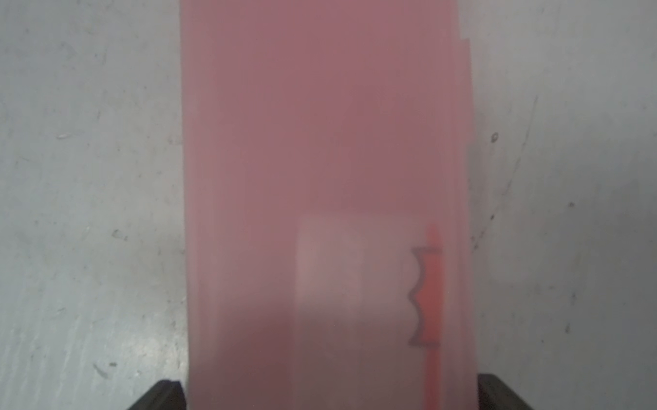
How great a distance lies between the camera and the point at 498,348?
0.101m

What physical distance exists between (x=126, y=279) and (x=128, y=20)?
7.9 cm

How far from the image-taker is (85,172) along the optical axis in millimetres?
99

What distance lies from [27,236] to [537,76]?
167mm

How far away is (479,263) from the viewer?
0.336ft

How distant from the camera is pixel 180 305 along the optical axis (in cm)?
9.8

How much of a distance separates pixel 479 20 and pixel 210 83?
85 mm

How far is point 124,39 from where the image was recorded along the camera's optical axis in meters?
0.101

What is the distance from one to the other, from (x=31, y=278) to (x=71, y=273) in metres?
0.014

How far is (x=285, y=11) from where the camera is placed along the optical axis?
0.102 m

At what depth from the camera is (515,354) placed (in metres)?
0.101

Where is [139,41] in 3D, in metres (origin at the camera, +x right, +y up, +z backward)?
(-0.062, 0.050, -0.101)

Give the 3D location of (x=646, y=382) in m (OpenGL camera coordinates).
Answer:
(0.090, -0.047, -0.102)

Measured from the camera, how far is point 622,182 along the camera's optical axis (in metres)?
0.105

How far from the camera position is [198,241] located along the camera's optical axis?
98mm

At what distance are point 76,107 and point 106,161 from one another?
0.066 feet

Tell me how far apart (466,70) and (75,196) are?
0.129 metres

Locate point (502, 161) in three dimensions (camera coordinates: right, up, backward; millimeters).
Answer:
(52, 12, -104)
